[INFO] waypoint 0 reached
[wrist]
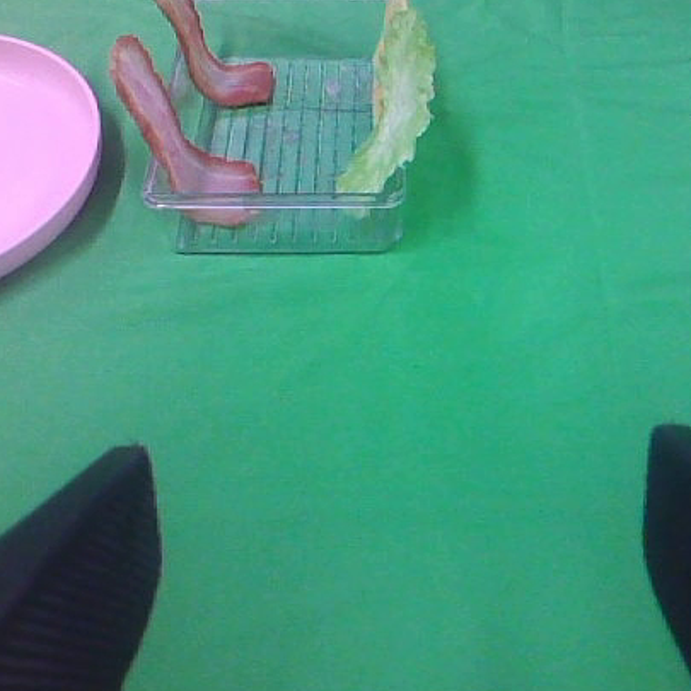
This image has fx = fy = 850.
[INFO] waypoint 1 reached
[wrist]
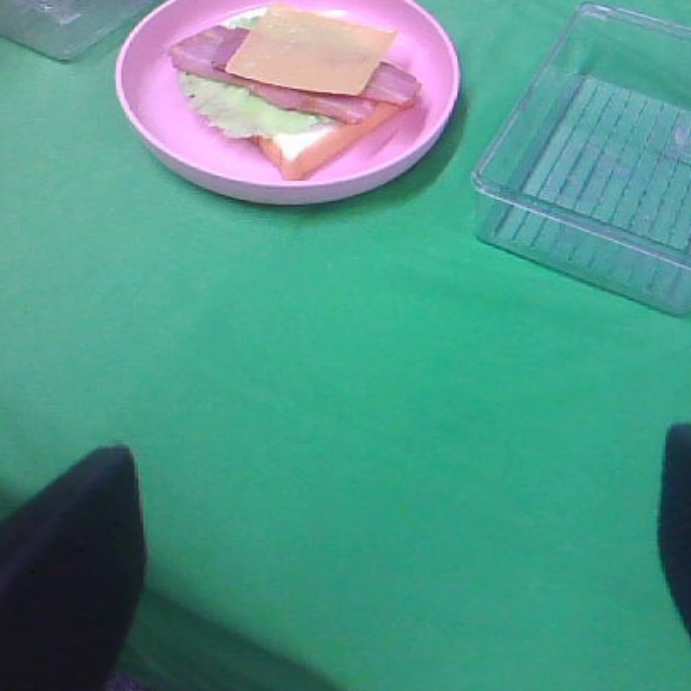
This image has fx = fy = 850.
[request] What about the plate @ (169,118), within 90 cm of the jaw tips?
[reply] yes
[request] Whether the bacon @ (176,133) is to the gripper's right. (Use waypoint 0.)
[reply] no
